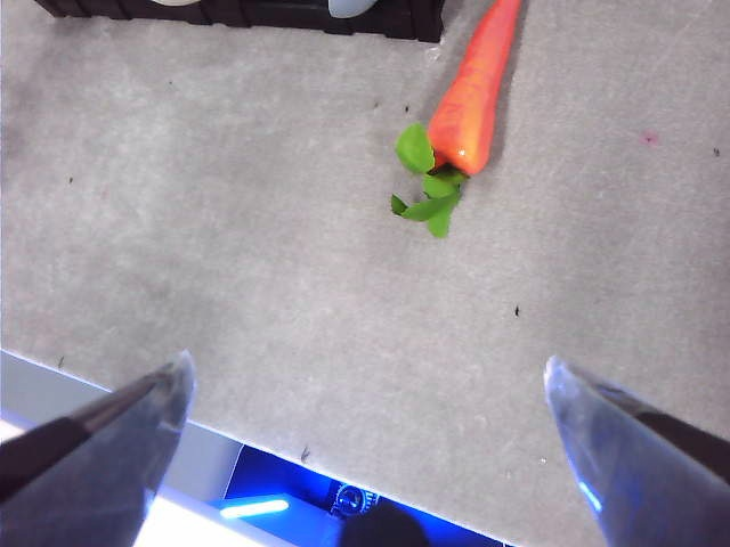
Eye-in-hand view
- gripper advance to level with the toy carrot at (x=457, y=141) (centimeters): 20.6
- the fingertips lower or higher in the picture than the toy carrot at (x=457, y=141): lower
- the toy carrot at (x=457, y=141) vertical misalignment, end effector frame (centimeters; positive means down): -3.3
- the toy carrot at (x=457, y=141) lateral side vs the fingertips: right
